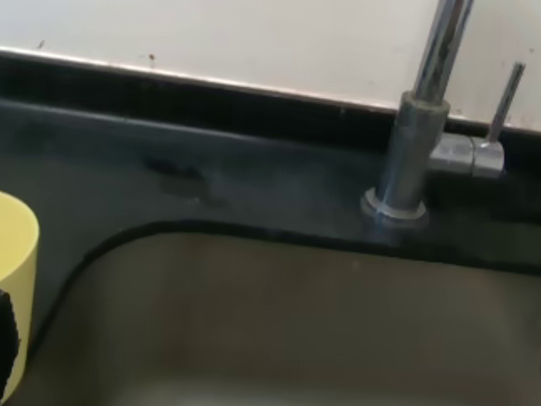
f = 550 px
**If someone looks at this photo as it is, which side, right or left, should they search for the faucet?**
Right

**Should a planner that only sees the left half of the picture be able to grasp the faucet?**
No

